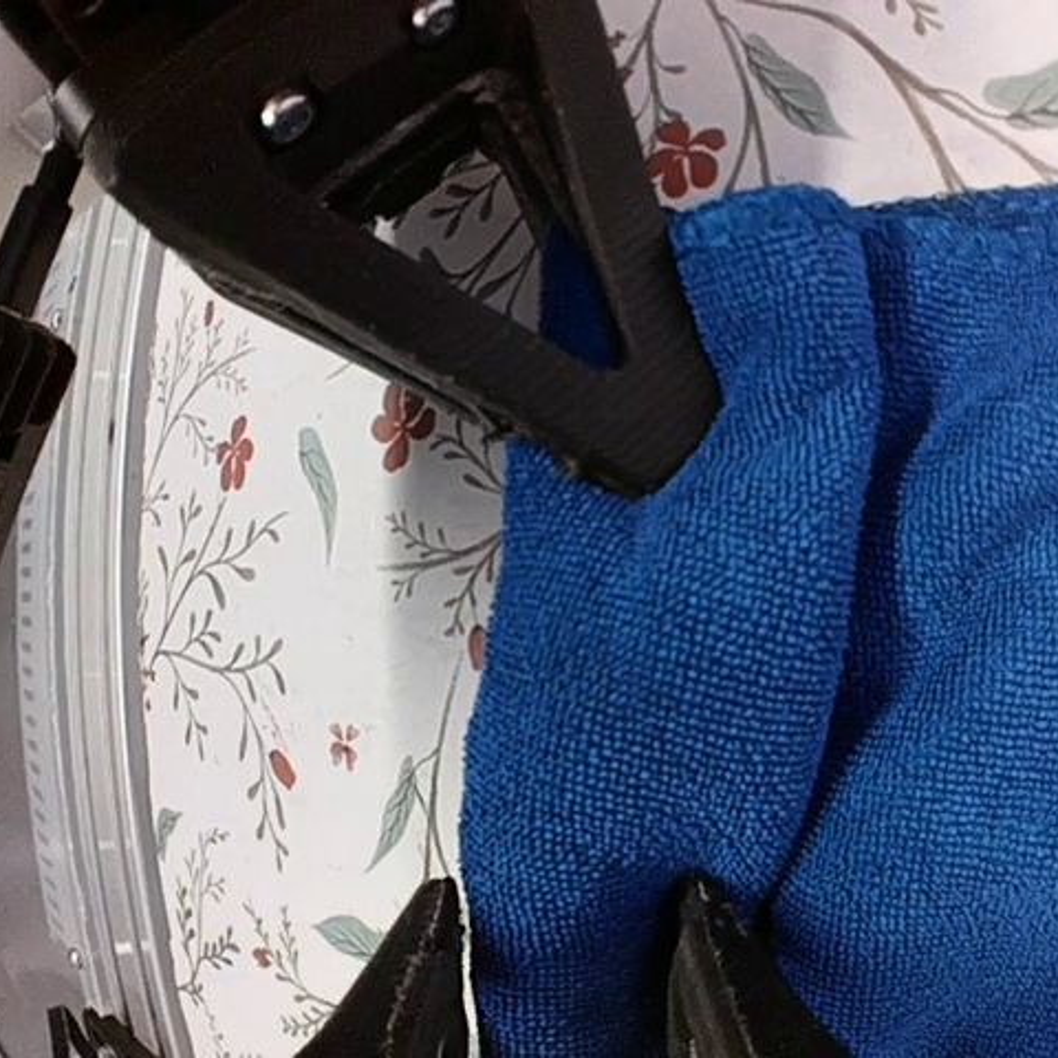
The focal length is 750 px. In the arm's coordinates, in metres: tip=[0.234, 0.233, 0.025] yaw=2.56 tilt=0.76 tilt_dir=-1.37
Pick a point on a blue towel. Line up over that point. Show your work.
Blue towel: at (909, 673)
Where the gripper would land: (566, 908)
Gap right in the picture ≈ 0.042 m
Gap up in the picture ≈ 0.031 m
Picture right, in the arm's axes = (cos(yaw), sin(yaw)) = (cos(2.56), sin(2.56)) = (-0.836, 0.549)
Picture up, in the arm's axes = (-sin(yaw), cos(yaw)) = (-0.549, -0.836)
Move = gap right · picture right + gap up · picture up = 0.042 · (-0.836, 0.549) + 0.031 · (-0.549, -0.836) = (-0.052, -0.003) m
Target = tip + move = (0.234, 0.233) + (-0.052, -0.003) = (0.182, 0.230) m
Length of the move = √((-0.052)² + (-0.003)²) = 0.052 m
Lined up before the move (within 0.02 m)? 0.052 ≥ 0.02, so no
